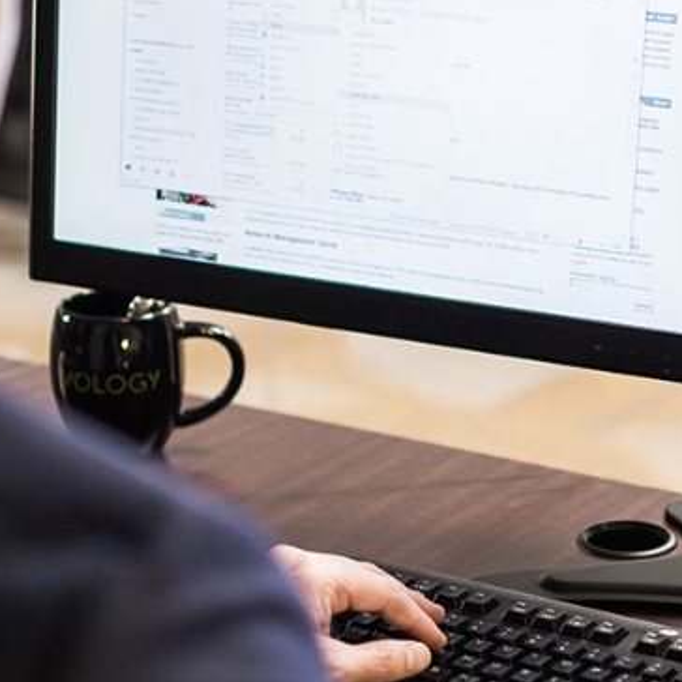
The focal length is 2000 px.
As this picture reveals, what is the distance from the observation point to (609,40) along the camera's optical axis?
138cm

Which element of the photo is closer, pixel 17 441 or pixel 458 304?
pixel 17 441

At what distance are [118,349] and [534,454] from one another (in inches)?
91.9

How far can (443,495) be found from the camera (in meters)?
1.61

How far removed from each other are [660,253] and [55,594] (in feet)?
2.81

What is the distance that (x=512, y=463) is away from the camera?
5.67 feet

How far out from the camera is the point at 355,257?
4.99 ft

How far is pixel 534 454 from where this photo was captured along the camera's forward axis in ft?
12.8

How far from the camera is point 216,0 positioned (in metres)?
1.52

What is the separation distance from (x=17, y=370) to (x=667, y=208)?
2.42 feet

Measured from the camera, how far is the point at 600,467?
3813mm

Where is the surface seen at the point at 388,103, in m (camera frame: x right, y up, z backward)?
(0.04, 0.18, -1.47)

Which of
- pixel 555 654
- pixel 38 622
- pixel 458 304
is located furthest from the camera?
pixel 458 304

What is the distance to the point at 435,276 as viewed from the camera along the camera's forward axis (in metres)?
1.49

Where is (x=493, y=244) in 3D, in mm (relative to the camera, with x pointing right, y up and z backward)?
(112, 71, -1466)

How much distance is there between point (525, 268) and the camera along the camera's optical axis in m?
1.46

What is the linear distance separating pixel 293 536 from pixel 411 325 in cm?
18

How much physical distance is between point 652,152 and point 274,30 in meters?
0.31

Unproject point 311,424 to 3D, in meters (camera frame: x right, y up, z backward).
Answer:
(-0.03, -0.07, -1.78)

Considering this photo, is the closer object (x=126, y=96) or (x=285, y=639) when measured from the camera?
(x=285, y=639)

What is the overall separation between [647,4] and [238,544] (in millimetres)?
794

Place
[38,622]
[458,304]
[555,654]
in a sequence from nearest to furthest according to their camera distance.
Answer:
[38,622], [555,654], [458,304]
